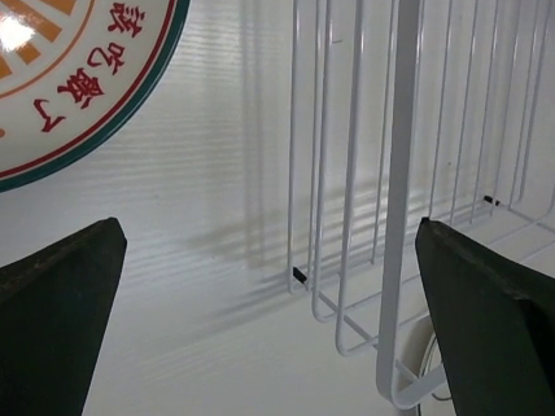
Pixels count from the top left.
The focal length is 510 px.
Seen from the camera, which is farther off, the spot at pixel (187, 196) or the spot at pixel (506, 82)?
The spot at pixel (506, 82).
Seen from the camera, which is farther off, the spot at pixel (261, 351) or the spot at pixel (189, 191)?
The spot at pixel (261, 351).
Seen from the camera, which is farther off, the spot at pixel (275, 265) or the spot at pixel (61, 390)?
The spot at pixel (275, 265).
Find the distance between the spot at pixel (152, 206) and the camera. A rough figure will do.
Approx. 27 centimeters.
Calculate the distance from the spot at pixel (261, 351) to the spot at pixel (152, 206). A rough figure will do.
Approx. 14 centimeters.
